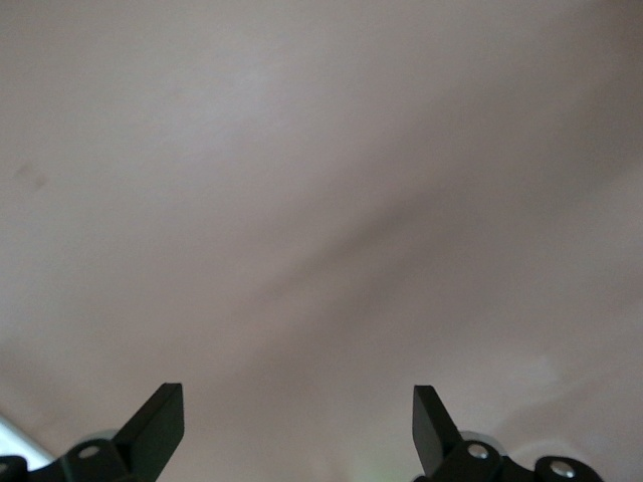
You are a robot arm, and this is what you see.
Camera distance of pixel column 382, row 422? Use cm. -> Pixel column 382, row 422 sits about 59.0 cm away.
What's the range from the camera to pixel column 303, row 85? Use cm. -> Somewhere near 44.8 cm.
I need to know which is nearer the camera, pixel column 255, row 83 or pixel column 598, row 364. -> It's pixel column 255, row 83.
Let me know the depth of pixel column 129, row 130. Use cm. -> The depth is 44.8 cm.
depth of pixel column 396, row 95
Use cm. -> About 45.8 cm from the camera.
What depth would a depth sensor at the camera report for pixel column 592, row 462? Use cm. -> The camera is 64.4 cm from pixel column 592, row 462.
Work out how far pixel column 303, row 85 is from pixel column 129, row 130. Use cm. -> Around 20.9 cm.
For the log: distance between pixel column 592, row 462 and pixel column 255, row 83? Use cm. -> About 78.3 cm, straight-line.
